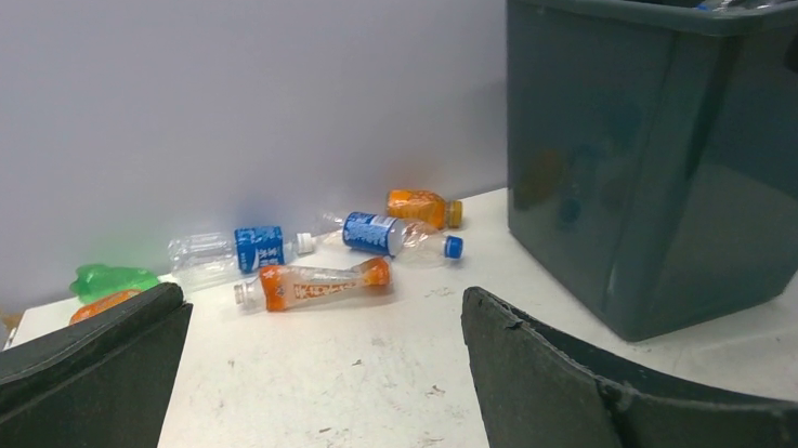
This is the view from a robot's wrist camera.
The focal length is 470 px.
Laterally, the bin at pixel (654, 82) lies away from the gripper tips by 0.254 metres to the right.
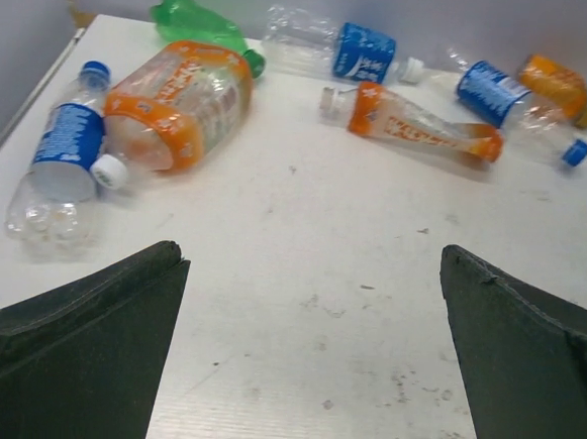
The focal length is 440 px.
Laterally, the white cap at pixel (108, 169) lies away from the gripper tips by 0.193 metres to the left.
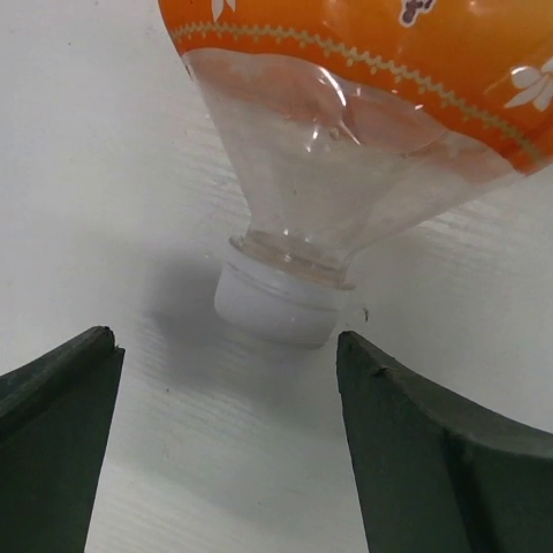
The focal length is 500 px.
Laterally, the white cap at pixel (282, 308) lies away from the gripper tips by 0.014 metres to the right.
